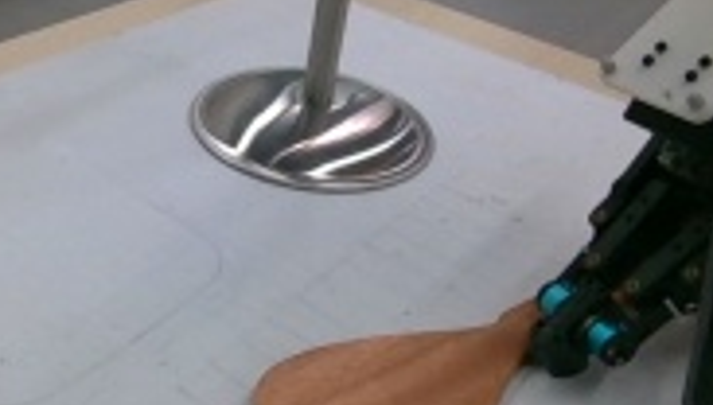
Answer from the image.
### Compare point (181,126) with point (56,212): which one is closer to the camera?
point (56,212)

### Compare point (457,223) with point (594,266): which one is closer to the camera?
point (594,266)

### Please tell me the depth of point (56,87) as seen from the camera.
51.4 cm

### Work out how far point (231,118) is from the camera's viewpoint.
50.7 cm

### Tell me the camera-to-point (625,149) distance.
56.6 cm

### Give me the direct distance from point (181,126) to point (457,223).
17.2 cm

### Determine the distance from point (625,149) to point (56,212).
35.6 cm

